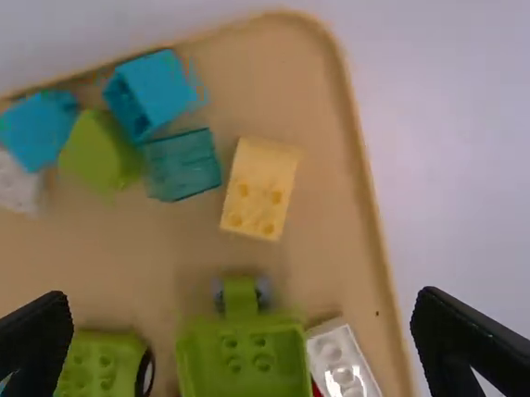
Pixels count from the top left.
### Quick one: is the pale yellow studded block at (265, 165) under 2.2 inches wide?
Yes.

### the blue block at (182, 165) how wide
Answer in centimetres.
I'd say 3.7 centimetres.

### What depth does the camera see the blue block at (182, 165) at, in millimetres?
Estimated at 189 millimetres.

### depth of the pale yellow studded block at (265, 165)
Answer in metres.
I'd estimate 0.184 metres.

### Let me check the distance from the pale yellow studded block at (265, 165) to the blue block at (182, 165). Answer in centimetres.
4.3 centimetres

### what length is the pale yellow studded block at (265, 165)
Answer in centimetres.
Probably 5.1 centimetres.

